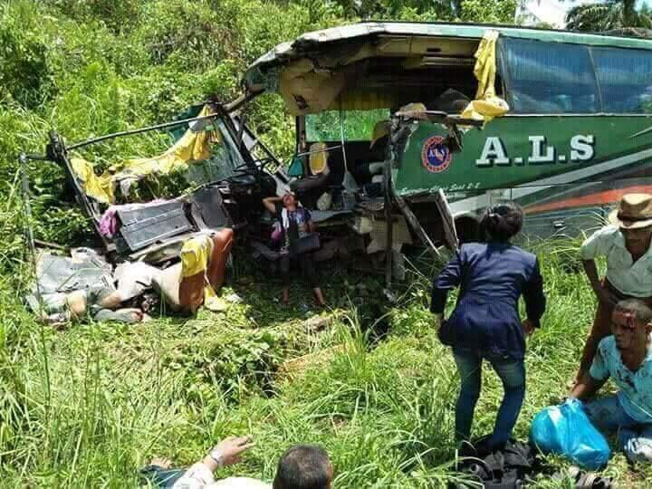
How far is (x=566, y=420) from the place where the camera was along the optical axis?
11.6ft

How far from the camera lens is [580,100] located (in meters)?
6.19

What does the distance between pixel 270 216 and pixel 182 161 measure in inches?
53.6

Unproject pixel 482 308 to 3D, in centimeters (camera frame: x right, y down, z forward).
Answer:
(82, 33, 325)

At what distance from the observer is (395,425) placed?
12.0ft

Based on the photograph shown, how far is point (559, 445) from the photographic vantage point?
11.4 feet

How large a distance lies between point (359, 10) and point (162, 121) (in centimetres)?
1092

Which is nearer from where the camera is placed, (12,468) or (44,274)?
(12,468)

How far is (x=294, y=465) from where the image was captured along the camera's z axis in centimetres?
205

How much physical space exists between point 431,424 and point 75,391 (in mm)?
2023

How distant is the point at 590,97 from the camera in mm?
6230

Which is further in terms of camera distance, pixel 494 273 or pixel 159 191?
pixel 159 191

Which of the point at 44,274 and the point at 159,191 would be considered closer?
the point at 44,274

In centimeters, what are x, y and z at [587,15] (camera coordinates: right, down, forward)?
(1168, -1023, 2783)

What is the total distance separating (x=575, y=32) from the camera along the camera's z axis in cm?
630

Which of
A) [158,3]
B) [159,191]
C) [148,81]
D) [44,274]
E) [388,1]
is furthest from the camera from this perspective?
[388,1]

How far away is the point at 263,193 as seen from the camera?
724 centimetres

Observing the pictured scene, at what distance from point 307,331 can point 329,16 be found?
36.1 feet

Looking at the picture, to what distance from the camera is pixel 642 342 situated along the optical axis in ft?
11.6

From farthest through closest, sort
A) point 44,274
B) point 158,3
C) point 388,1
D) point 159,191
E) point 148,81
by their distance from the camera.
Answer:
point 388,1 → point 158,3 → point 148,81 → point 159,191 → point 44,274

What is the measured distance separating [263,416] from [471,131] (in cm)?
323

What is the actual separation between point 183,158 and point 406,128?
10.4ft

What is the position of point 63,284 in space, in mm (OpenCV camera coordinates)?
(-2371, 365, 5629)
